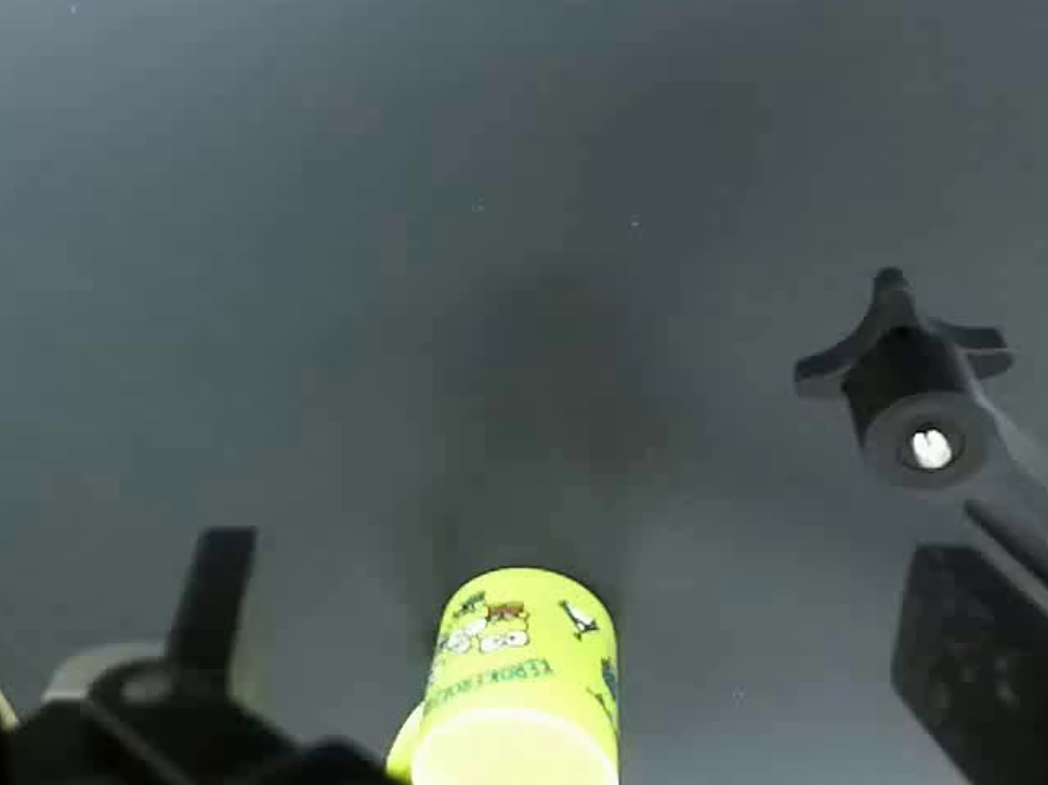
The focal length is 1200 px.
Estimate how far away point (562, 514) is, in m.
0.555
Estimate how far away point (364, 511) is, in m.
0.576
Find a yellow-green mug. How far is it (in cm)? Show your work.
Position in the image: (503, 749)
Edges: (430, 673), (616, 745)
Apparent span = sqrt((616 - 430)^2 + (745 - 673)^2) = 199 px
Actual span: about 8.7 cm
Depth = focal length * actual span / apparent span = 1200 * 8.7 / 199 = 52.5 cm
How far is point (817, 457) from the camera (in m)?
0.514
